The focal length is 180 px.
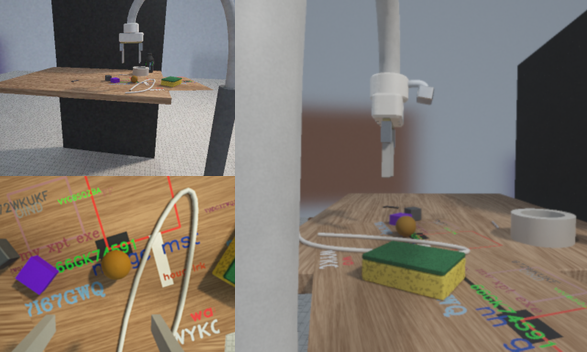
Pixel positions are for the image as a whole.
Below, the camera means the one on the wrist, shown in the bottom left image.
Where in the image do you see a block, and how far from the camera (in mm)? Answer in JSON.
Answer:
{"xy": [37, 274], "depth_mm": 232}

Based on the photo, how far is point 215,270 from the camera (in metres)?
0.262

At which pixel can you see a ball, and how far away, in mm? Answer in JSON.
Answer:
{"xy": [115, 264], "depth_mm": 219}

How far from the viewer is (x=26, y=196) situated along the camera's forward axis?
0.240m

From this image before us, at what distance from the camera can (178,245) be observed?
260 millimetres

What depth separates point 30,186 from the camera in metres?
0.239

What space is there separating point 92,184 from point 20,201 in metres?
0.098

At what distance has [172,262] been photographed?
0.263 metres

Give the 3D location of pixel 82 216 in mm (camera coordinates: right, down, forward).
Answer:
(-48, -65, 247)

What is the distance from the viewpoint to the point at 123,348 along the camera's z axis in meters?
0.277

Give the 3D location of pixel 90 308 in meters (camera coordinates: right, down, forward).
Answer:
(-0.039, 0.066, 0.265)

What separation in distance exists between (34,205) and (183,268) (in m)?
0.225

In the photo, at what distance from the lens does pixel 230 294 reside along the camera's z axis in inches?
10.81

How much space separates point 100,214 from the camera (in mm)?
248
